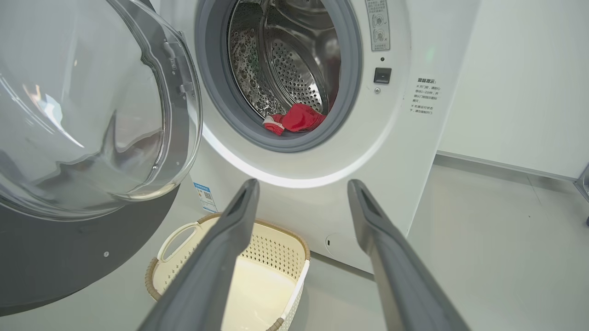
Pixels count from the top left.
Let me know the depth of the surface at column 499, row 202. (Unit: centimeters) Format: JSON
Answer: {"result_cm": 72.6}
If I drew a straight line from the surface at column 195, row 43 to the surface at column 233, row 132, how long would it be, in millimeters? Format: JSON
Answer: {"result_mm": 180}
